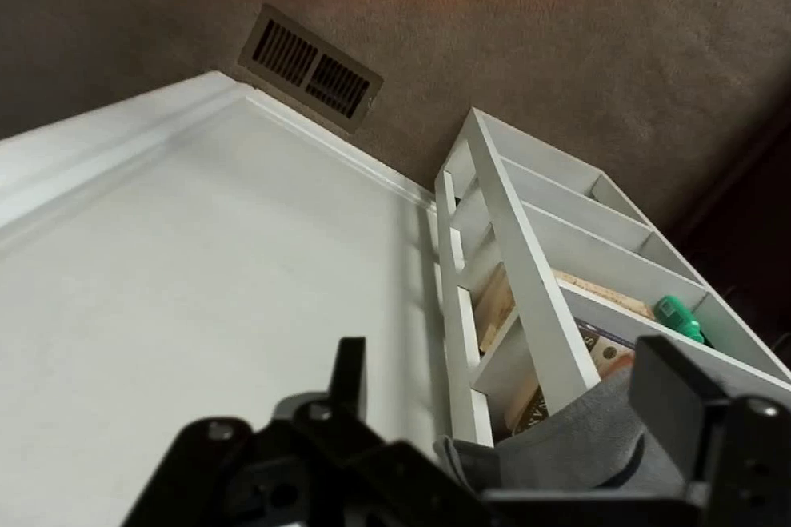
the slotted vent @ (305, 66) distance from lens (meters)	1.26
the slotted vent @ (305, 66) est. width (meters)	0.13
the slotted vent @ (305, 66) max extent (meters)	0.29
